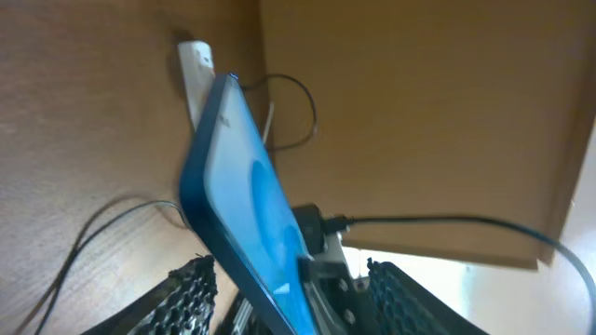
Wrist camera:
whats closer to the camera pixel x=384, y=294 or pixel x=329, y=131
pixel x=384, y=294
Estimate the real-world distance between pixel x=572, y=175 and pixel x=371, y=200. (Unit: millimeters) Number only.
500
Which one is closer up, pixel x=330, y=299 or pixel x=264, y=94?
pixel x=330, y=299
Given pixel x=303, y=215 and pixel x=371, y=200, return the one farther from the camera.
pixel x=371, y=200
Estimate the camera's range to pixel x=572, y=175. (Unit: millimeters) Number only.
748
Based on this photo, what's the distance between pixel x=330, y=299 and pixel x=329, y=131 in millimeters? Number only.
697
